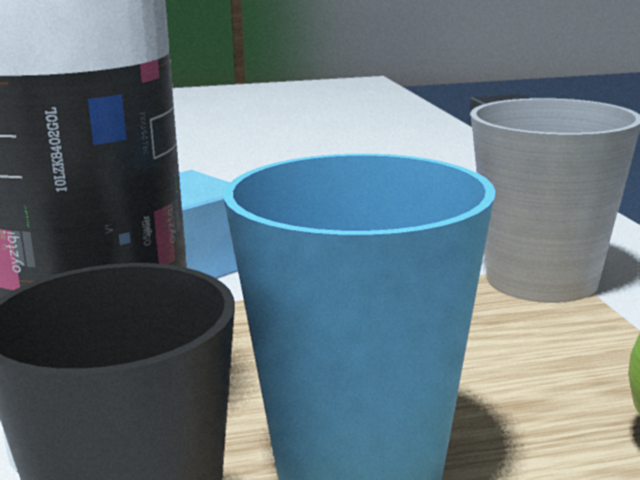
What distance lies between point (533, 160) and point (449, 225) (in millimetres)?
185

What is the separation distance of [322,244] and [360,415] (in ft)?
0.202

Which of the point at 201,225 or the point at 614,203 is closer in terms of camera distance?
the point at 614,203

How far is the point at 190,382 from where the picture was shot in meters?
0.223

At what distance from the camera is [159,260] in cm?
29.8

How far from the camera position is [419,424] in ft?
0.912

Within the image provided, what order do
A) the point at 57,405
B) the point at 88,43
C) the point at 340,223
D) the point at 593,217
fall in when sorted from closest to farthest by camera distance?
1. the point at 57,405
2. the point at 88,43
3. the point at 340,223
4. the point at 593,217

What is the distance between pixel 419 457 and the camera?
285mm

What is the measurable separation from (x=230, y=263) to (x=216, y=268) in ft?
0.033

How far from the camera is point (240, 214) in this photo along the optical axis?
25.9 centimetres

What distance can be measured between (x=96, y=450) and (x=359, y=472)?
0.317ft

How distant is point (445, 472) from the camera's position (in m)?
0.315

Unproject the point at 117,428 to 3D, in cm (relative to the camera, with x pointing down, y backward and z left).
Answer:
(4.8, -21.7, 5.2)

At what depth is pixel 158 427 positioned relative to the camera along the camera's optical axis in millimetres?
222

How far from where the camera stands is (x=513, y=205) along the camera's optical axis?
0.433 m

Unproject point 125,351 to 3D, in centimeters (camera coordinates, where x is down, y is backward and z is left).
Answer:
(3.7, -27.9, 6.4)

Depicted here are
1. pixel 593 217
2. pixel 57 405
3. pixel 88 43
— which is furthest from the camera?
pixel 593 217

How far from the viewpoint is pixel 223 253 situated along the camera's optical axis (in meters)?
0.489

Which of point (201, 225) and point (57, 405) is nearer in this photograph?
point (57, 405)

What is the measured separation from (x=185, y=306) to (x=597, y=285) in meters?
0.272

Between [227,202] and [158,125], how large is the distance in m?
0.041

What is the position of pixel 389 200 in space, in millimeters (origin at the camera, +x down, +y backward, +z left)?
(-15, -322, -26)

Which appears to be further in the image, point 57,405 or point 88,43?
point 88,43
